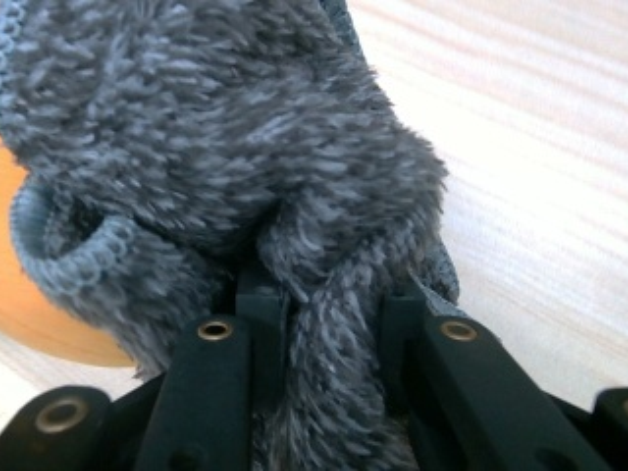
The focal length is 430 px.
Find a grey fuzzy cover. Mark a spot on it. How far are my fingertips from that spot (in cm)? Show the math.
Where the fingertips would meet: pixel (309, 260), depth ≈ 11.2 cm
Grey fuzzy cover: pixel (210, 144), depth ≈ 7.1 cm
Forward = object depth - fingertip depth = 7.1 - 11.2 = -4.1 cm
Right of the fingertips ≈ -2.0 cm
Down from the fingertips ≈ -2.2 cm
Distance = √(forward² + right² + down²) = √((-4.1)² + (-2.0)² + (-2.2)²) = 5.1 cm
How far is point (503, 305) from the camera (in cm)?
15.5
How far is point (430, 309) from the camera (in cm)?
8.2
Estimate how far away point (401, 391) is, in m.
0.077
